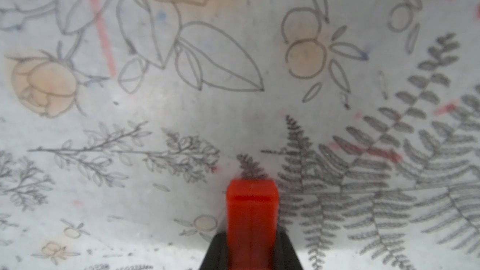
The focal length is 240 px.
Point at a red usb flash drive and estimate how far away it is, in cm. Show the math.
Position in the image: (251, 195)
Endpoints: (227, 240), (274, 240)
Span in the image = 274 - 227 = 47 px
True span ~ 1.6 cm
Depth = focal length * true span / span in the image = 240 * 1.6 / 47 = 8.2 cm
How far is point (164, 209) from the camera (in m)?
0.088
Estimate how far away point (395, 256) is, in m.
0.100
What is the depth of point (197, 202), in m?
0.087
